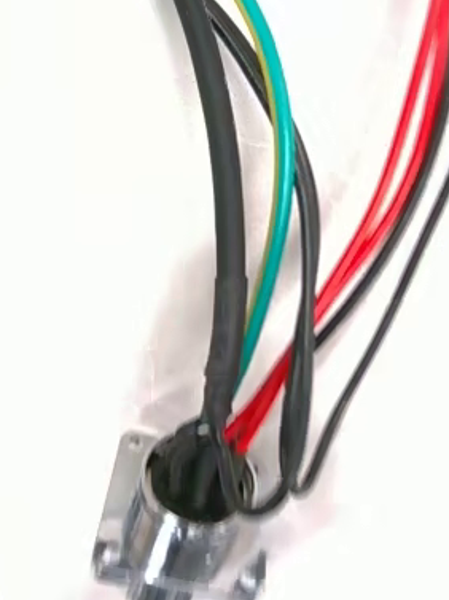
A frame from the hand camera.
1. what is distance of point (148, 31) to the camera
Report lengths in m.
It's about 0.118 m away.
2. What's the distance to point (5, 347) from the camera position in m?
Approximately 0.137 m.
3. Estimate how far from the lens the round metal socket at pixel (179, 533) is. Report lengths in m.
It's 0.107 m away.
